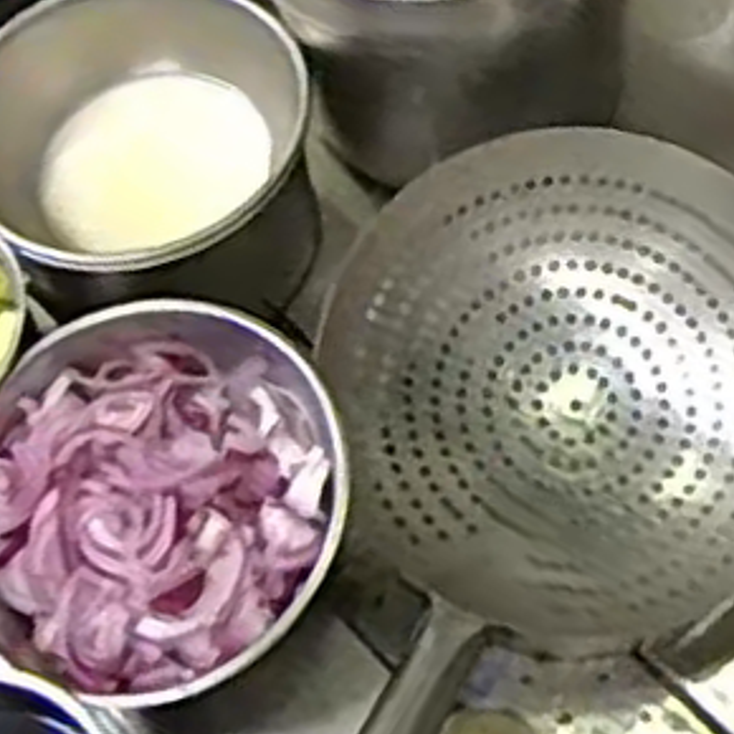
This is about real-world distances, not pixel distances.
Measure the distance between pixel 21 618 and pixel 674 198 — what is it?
36.3cm

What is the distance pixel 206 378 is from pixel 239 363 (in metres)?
0.017

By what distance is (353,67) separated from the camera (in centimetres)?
81.7

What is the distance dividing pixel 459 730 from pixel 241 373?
0.609 ft

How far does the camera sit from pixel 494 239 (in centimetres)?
72.9

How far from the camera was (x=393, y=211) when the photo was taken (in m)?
0.715

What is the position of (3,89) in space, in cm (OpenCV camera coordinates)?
(-18.8, -14.5, 76.6)

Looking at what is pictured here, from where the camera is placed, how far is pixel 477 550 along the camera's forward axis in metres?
0.683

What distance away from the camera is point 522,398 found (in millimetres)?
733

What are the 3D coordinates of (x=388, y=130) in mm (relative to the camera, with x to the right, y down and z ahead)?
(13, -139, 846)

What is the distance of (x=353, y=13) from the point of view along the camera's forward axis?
734 mm

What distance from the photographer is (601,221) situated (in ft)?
2.385

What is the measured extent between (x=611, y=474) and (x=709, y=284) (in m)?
0.105

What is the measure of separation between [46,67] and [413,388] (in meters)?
0.262

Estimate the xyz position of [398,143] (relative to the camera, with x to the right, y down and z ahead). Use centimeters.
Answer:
(1.9, -13.2, 85.3)

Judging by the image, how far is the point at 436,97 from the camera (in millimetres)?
843

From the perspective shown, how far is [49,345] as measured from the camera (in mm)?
678
